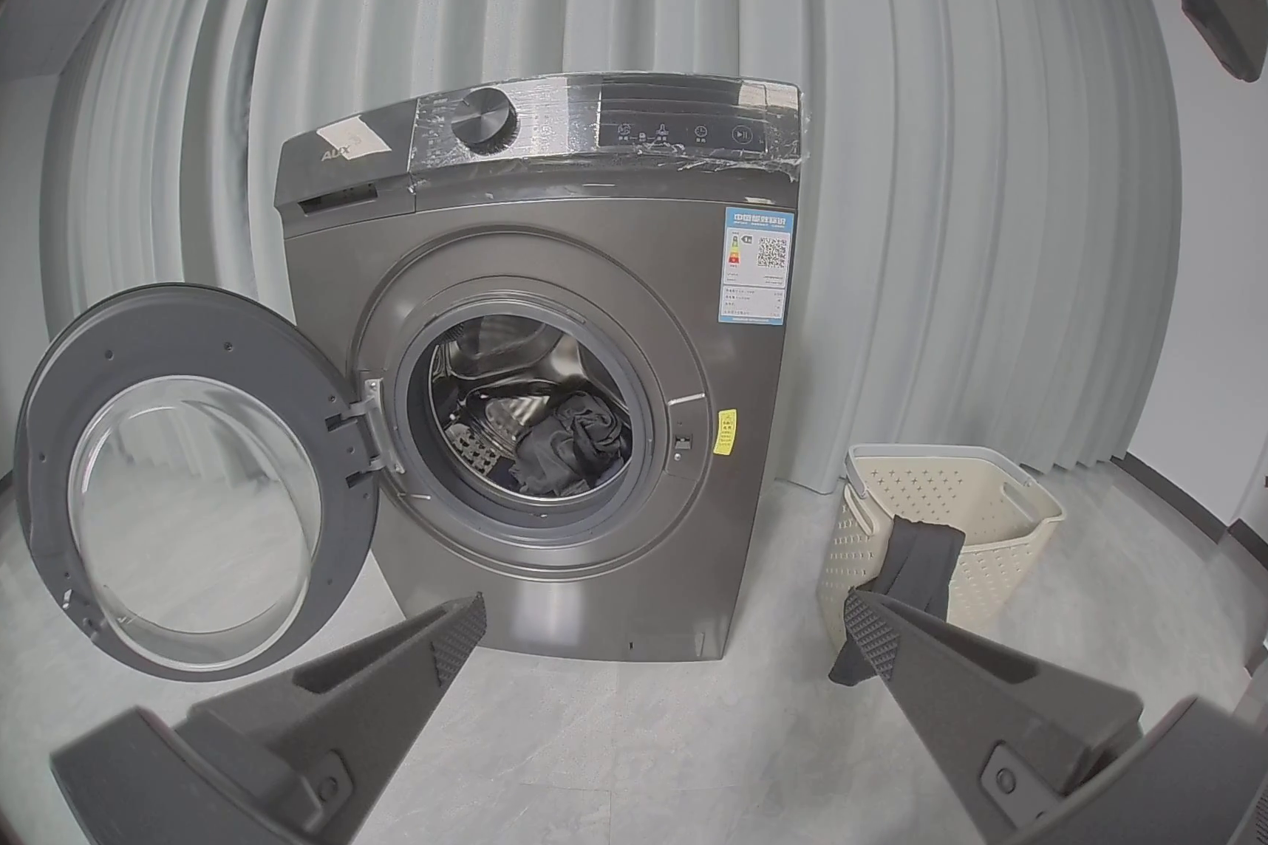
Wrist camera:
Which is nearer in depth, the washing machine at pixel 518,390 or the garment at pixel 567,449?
It's the garment.
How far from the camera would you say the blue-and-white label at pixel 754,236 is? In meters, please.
Looks like 0.339 meters.
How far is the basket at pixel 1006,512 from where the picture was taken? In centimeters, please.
Maybe 58.4 centimeters.
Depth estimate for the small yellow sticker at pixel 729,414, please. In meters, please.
That's 0.410 meters.
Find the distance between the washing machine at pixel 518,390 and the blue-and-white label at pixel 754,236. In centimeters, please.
Estimated: 54.9 centimeters.
